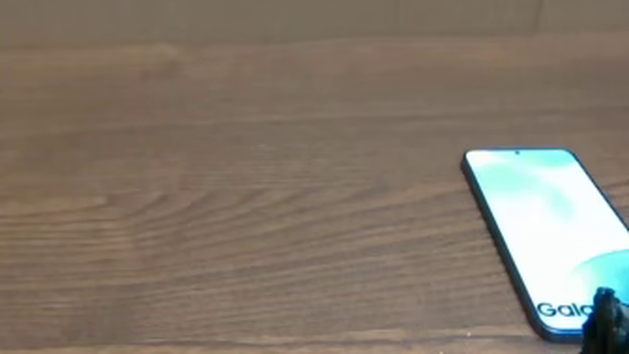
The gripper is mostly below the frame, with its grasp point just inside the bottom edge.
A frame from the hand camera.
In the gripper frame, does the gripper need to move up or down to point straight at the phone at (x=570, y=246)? Down.
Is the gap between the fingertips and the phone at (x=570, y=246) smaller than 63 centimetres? Yes.
